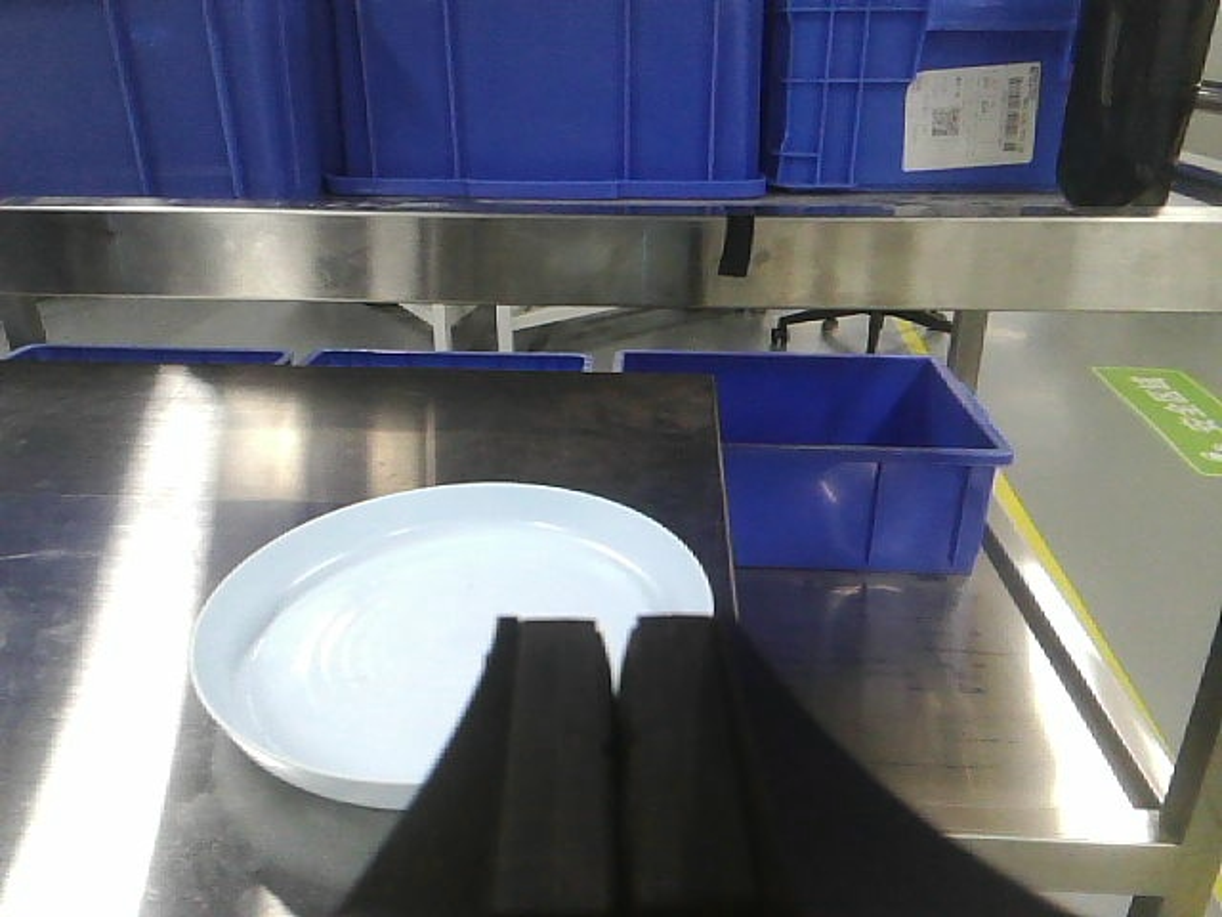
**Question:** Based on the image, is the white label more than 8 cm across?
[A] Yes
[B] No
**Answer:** A

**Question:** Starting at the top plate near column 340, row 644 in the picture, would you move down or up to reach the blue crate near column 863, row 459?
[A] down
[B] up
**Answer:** B

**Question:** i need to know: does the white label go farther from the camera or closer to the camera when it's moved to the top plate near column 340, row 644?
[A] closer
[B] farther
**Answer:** A

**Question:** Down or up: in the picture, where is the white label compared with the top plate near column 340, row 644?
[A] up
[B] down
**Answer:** A

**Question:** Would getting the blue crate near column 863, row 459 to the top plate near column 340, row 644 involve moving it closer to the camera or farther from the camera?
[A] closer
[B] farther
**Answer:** A

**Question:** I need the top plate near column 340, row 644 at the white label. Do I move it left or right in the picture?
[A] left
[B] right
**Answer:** B

